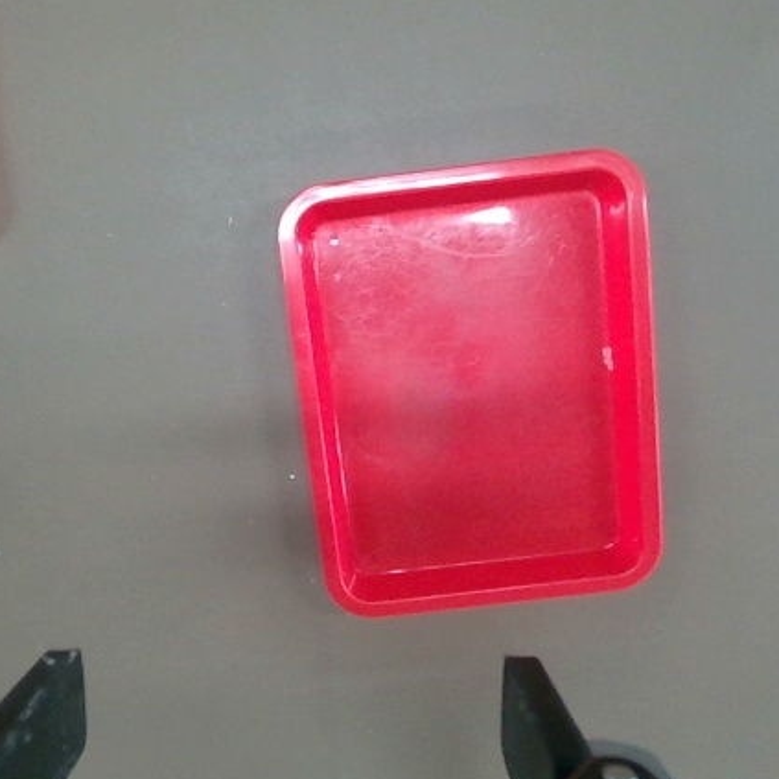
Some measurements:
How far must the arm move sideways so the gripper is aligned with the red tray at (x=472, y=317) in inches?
Right by 4.3 inches.

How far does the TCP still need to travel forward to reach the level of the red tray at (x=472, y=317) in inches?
15.6 inches.

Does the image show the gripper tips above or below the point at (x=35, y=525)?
Below.

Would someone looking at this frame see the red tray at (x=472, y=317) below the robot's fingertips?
No.

